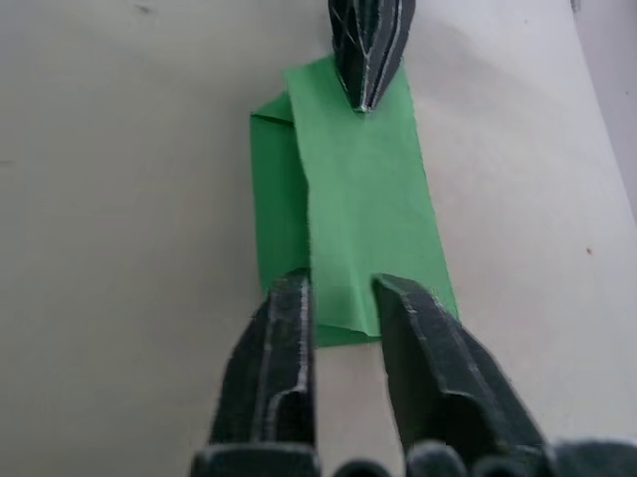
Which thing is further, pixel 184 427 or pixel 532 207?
pixel 532 207

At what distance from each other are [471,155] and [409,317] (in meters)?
0.129

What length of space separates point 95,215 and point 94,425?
45mm

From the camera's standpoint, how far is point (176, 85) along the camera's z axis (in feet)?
0.363

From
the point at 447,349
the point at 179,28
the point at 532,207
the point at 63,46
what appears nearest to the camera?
the point at 447,349

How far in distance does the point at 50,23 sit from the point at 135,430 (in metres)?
0.100

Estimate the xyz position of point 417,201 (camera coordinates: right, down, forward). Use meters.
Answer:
(0.037, -0.013, 0.146)

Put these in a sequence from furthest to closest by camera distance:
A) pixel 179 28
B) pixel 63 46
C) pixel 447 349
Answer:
pixel 179 28 → pixel 63 46 → pixel 447 349

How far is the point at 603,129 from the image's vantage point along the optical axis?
28.0cm

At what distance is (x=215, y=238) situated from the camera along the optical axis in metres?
0.102

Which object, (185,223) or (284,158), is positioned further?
(284,158)

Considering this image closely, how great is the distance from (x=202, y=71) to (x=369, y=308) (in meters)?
0.086

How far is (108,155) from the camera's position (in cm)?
9.5

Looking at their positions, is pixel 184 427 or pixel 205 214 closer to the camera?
pixel 184 427

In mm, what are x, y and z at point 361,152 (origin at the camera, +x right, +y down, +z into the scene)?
(15, -29, 137)

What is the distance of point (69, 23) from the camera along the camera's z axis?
3.93 inches

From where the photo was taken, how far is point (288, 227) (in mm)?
114

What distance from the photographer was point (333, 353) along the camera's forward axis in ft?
0.329

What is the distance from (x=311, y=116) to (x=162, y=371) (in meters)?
0.087

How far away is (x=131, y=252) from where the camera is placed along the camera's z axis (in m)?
0.090

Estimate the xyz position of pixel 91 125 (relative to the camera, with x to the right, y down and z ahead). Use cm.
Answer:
(-5.6, -2.7, 9.5)

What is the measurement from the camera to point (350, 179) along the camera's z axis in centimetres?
13.0
